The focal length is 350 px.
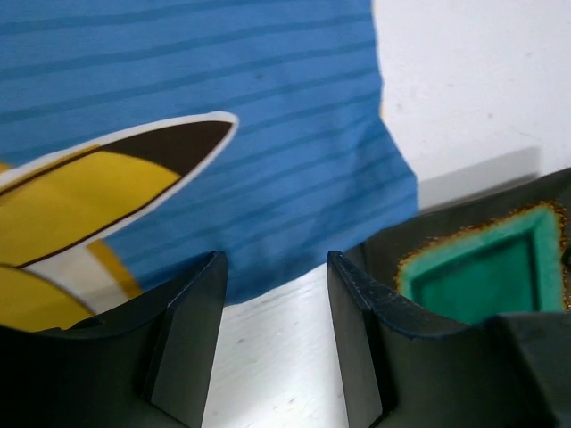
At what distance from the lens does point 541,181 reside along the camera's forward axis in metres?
0.248

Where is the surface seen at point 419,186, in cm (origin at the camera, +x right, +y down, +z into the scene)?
(7.9, -1.9, 20.9)

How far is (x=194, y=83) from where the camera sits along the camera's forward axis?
130 mm

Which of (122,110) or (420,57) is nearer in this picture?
(122,110)

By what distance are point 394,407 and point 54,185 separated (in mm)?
119

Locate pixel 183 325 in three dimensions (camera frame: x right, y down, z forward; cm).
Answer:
(-2.7, 2.7, 9.0)

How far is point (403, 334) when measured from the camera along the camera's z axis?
0.183ft

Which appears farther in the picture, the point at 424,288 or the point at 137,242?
the point at 424,288

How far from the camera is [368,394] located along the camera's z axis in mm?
76

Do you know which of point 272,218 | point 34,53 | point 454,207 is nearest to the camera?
point 34,53

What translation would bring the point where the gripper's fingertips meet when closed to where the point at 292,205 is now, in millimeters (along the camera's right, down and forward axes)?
(8, -22, 10)

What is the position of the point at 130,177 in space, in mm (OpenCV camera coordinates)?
(-57, -15, 126)

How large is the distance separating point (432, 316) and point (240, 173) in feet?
0.310

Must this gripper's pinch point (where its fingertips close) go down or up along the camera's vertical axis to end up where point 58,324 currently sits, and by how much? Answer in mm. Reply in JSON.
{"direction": "down", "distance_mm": 21}

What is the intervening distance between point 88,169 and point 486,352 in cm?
12.6

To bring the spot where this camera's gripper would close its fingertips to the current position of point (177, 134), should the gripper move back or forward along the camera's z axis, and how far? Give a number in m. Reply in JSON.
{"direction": "back", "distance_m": 0.019}

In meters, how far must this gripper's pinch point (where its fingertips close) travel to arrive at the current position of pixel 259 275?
0.014

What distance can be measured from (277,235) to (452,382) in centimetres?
11.8

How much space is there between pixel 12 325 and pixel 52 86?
8.0 cm

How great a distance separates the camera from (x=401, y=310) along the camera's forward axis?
8.1 centimetres

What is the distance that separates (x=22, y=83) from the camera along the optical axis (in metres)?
0.106

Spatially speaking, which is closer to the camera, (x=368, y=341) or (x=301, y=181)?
(x=368, y=341)

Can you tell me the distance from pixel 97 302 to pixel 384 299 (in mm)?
103

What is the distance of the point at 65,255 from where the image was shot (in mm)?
121

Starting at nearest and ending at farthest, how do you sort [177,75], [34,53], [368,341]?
[368,341] → [34,53] → [177,75]

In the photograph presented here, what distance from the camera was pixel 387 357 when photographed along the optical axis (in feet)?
0.199

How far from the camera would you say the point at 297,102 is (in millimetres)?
151
